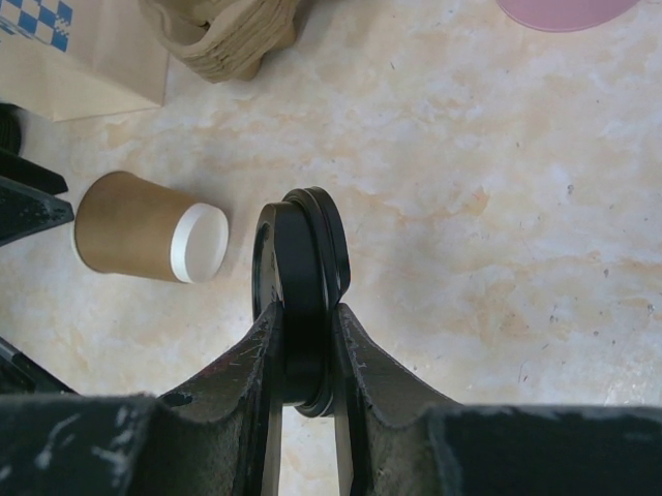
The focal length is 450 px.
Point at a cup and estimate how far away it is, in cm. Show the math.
Location: (150, 235)
Endpoints: (145, 277), (156, 184)
Size in pixels = sqrt((156 - 145)^2 + (277 - 184)^2) = 94 px
Physical size: about 7.0 cm
Depth = focal length * physical size / size in pixels = 450 * 7.0 / 94 = 33.5 cm
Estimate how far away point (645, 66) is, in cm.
27.7
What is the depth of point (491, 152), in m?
0.31
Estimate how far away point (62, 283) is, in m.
0.45
